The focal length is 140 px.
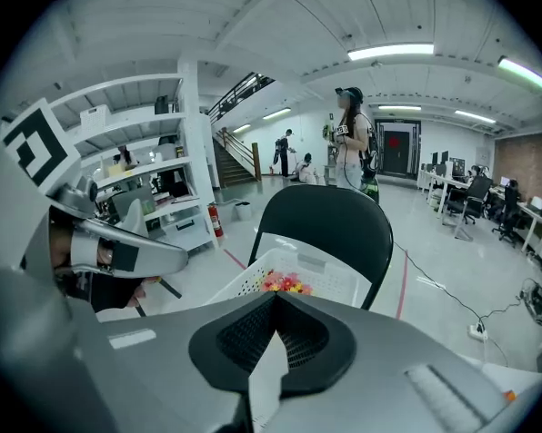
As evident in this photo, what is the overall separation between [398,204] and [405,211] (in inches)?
15.09

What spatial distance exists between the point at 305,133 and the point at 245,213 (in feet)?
11.389

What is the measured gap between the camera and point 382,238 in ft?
0.823

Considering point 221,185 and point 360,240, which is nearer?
point 360,240

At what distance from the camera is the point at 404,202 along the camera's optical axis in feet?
7.630

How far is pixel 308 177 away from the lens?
3.259 metres

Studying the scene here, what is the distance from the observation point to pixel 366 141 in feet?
3.198

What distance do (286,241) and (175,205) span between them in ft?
3.972

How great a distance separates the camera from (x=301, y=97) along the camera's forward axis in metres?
3.310

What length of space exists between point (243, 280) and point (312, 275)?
18.5 centimetres

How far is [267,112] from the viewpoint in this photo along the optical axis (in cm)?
426.7

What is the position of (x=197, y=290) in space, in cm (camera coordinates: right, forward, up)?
(-61.3, 98.0, -61.1)

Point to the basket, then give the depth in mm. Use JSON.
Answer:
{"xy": [313, 261], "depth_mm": 339}

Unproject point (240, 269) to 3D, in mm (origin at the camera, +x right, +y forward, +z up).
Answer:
(-283, 1200, -483)

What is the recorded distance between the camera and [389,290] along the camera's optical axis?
73.7 centimetres

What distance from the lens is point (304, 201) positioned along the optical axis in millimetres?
421

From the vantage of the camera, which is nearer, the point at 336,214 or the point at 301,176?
the point at 336,214

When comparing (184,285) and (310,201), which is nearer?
(310,201)
